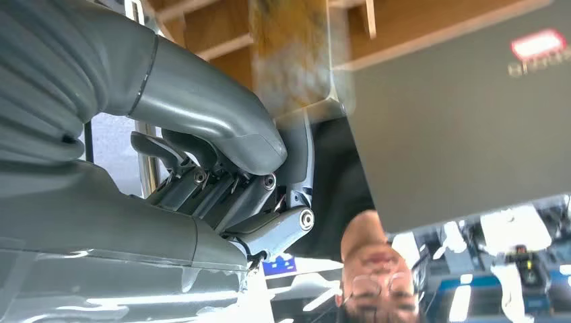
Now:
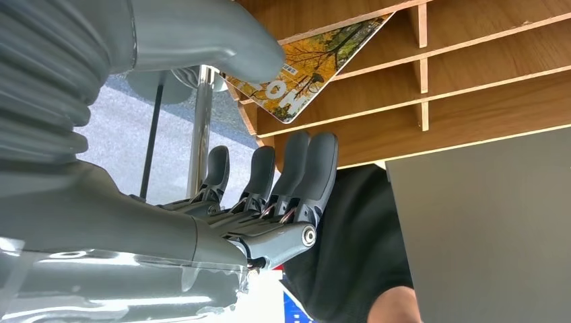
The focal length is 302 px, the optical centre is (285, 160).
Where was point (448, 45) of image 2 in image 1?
out of view
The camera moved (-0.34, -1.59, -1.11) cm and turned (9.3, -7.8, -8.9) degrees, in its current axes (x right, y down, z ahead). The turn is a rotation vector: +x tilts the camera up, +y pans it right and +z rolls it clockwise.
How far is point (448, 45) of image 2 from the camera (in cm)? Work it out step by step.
Same point in image 1: out of view, so can't triangulate
Estimated depth ≈ 14.8 cm
